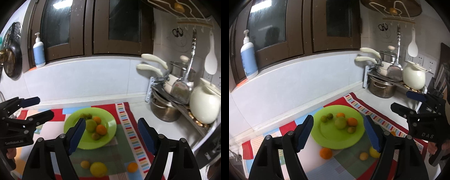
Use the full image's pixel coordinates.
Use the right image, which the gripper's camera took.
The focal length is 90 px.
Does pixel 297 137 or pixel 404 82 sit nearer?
pixel 297 137

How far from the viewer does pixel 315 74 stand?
1.128ft

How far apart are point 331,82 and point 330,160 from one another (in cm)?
33.9

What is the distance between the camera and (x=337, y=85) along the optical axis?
45.2cm

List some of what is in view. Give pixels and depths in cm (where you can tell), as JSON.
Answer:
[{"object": "small yellow fruit", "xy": [363, 156], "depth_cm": 20.1}, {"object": "white ceramic pot", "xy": [414, 77]}, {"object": "green apple", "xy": [340, 122], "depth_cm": 29.7}, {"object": "lemon", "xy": [373, 152], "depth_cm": 19.7}, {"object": "lime-green plate", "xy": [328, 139], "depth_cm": 27.4}, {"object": "soap bottle", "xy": [248, 57]}]

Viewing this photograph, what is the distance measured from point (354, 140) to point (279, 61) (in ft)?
1.38

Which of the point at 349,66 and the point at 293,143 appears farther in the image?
the point at 349,66

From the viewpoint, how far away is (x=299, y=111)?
34.8 centimetres

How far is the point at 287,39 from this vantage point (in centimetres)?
25.1

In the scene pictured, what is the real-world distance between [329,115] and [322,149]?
6.23 inches

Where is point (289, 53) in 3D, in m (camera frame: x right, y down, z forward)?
(-0.207, -0.170, 0.286)

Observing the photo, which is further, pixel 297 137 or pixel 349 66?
pixel 349 66

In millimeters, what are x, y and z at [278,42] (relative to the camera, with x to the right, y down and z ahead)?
(-245, -212, 233)

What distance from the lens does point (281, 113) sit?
304 mm

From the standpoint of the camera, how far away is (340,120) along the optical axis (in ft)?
0.98

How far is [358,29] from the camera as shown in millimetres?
444

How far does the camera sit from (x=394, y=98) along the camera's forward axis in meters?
0.48

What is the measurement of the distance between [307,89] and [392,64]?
1.473 feet
